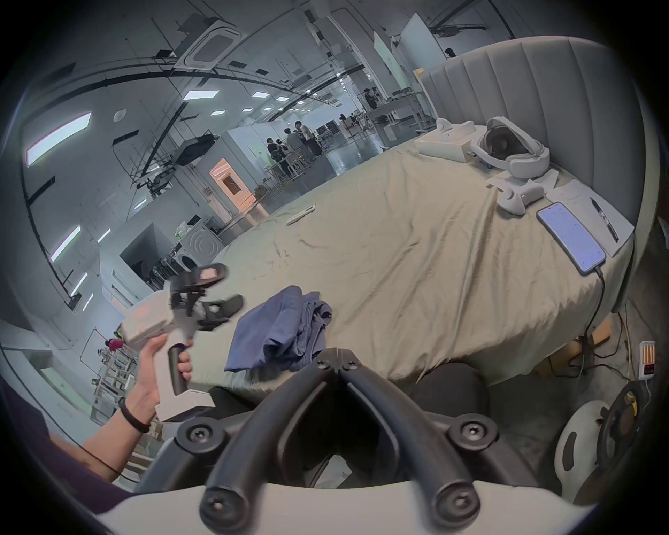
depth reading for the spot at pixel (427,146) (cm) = 62.9
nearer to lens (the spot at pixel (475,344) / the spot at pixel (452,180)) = spot at pixel (475,344)
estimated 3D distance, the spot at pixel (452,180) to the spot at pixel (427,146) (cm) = 28.3
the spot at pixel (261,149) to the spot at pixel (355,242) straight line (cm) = 728.7
